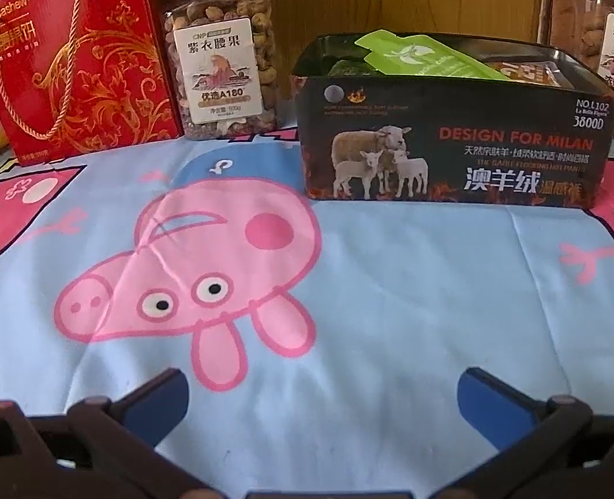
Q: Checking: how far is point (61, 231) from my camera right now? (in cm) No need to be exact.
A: I'd estimate 28 centimetres.
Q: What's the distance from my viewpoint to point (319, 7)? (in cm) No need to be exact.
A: Close to 41 centimetres.
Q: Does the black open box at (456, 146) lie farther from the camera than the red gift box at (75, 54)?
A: Nope.
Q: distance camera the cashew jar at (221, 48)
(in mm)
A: The camera is 309 millimetres from the cashew jar at (221, 48).
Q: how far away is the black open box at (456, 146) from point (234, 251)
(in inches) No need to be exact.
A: Estimated: 6 inches.
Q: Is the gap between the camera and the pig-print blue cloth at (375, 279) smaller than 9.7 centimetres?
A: Nope.
